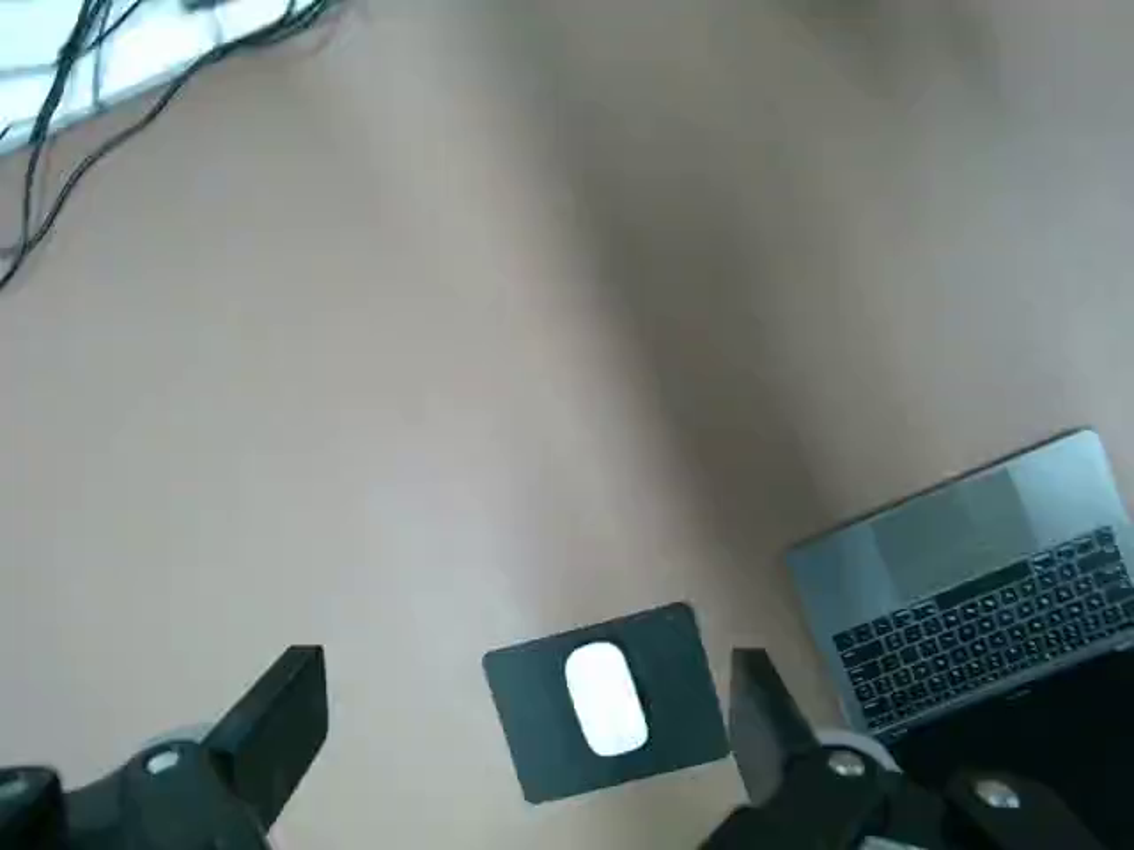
Could a parallel gripper set to 3.5 cm close around the white mouse? Answer: No.
Compute the depth of the white mouse in camera coordinates. Measure in centimetres. Answer: The camera is separated from the white mouse by 65.4 cm.
What is the length of the white mouse at its widest or tallest, whichever is longer? Measure in centimetres. Answer: A ruler laid along the white mouse would read about 11.3 cm.
